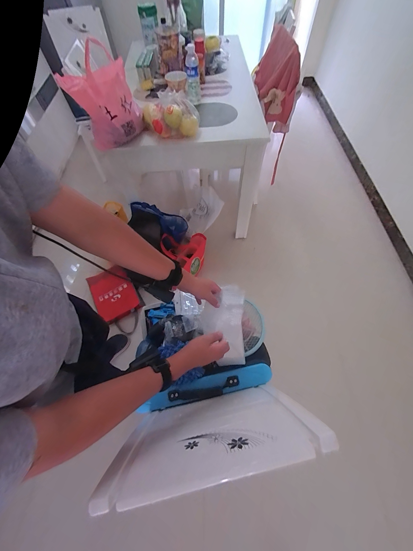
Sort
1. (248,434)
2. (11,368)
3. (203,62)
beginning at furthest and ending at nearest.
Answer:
(203,62) → (248,434) → (11,368)

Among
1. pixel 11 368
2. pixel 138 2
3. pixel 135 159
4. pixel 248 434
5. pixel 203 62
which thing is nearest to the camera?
pixel 11 368

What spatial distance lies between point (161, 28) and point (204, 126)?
0.828m

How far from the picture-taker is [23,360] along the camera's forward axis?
22.0 cm

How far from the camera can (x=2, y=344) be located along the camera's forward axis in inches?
8.18

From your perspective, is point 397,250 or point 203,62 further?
point 397,250

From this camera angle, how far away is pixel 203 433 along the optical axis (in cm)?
42.5

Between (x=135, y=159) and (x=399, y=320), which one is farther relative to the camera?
(x=399, y=320)

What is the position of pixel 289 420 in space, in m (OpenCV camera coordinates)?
(0.153, 0.267, 0.409)

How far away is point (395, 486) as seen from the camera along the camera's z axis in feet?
3.695

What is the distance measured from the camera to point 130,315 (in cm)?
138.8

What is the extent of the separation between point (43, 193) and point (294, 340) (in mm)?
1686

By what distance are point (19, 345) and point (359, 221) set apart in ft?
7.275

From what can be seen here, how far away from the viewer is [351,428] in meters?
1.338

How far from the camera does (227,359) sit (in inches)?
26.35

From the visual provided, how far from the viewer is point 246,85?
122.3 centimetres

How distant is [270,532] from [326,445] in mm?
1242

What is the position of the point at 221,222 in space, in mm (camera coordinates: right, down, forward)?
(116, -404, 1702)

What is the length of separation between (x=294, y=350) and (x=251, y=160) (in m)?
1.295

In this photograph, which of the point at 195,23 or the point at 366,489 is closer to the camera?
the point at 366,489

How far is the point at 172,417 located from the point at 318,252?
1382 millimetres

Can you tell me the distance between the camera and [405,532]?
1.016 m

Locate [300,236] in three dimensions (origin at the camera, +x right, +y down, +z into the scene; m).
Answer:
(0.690, -0.289, 1.628)
